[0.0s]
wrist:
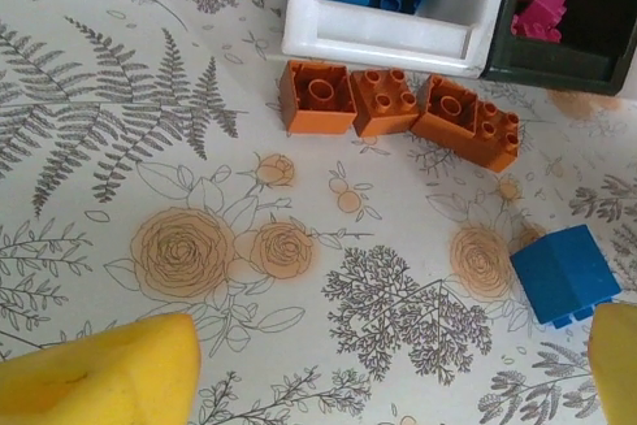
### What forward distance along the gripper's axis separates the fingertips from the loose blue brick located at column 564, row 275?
128 mm

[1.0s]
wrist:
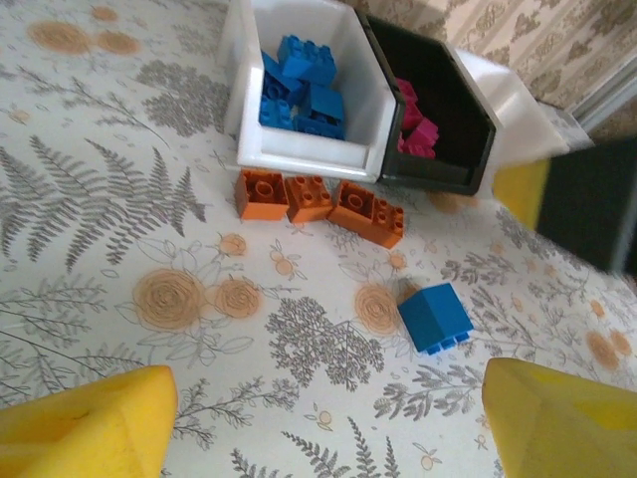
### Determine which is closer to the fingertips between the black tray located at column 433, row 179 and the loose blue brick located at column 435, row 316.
the loose blue brick

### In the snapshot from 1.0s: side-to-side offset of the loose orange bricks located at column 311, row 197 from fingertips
left by 11 mm

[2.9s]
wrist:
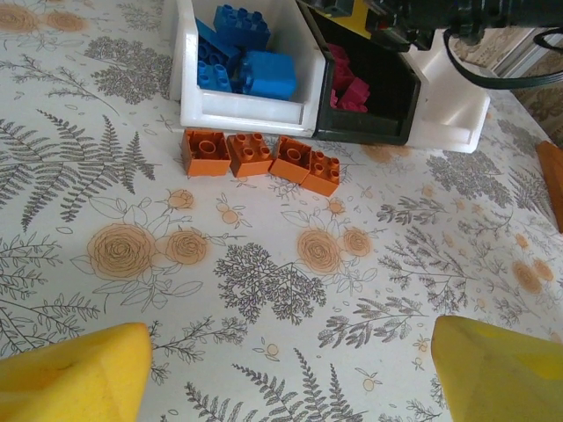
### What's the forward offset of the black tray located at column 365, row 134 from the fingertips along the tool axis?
278 mm

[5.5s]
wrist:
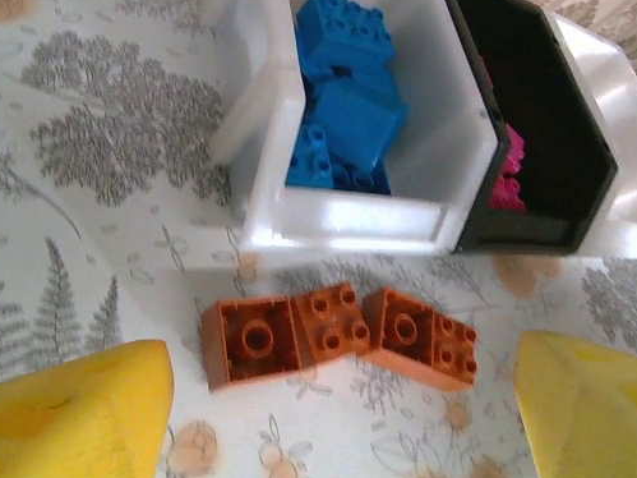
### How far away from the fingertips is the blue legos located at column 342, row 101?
164 mm

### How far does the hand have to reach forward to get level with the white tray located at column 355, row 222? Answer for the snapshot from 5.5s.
123 mm

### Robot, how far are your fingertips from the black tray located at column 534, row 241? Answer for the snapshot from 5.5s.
242 mm

